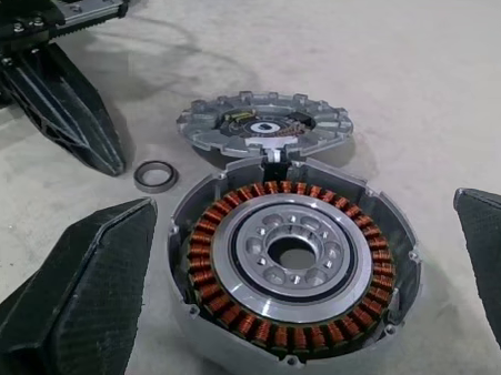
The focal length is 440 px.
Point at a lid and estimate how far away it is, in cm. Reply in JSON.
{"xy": [246, 124], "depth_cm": 23.6}
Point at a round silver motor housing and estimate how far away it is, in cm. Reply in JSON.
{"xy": [282, 374], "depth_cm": 13.0}
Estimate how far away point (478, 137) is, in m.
0.27
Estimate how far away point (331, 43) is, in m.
0.35
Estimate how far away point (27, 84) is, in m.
0.21
